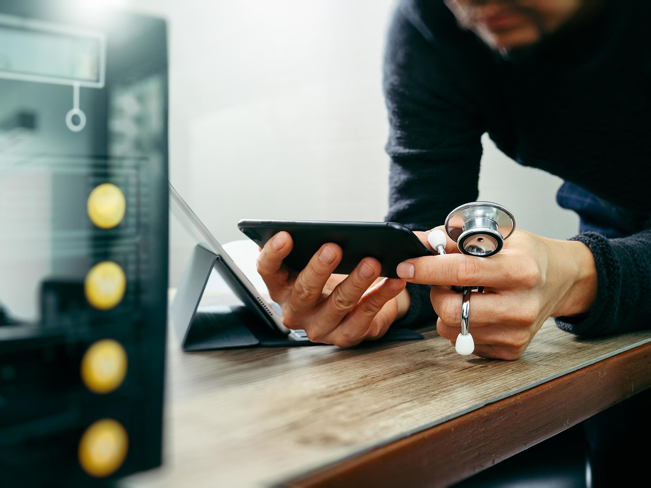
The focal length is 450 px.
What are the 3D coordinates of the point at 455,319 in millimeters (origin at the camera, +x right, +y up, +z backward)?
(121, -70, -424)

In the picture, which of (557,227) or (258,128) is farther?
(258,128)

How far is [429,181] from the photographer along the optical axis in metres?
0.84

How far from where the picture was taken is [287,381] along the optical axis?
0.35 m

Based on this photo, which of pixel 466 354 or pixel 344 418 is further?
pixel 466 354

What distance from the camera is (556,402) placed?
1.21ft

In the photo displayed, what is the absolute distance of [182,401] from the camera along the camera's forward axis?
295 mm

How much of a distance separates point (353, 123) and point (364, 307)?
1.79 meters

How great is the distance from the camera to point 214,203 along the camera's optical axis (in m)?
2.55

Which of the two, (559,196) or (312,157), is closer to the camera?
(559,196)

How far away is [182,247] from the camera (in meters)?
2.48

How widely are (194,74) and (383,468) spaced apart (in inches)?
104

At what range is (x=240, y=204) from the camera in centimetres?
247

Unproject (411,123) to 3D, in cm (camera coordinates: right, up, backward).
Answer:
(17, 23, -89)

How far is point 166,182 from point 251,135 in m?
2.28

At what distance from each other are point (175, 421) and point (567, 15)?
2.69 feet

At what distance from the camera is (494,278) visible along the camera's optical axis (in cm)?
40

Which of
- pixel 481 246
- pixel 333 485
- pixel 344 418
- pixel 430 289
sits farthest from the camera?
pixel 430 289

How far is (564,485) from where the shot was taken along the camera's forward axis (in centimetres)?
60

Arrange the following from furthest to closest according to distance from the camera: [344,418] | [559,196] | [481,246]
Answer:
[559,196] → [481,246] → [344,418]

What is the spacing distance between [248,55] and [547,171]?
1.88 m

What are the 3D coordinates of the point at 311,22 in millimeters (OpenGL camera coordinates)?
(-73, 1095, -2237)

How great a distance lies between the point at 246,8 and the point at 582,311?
7.92ft
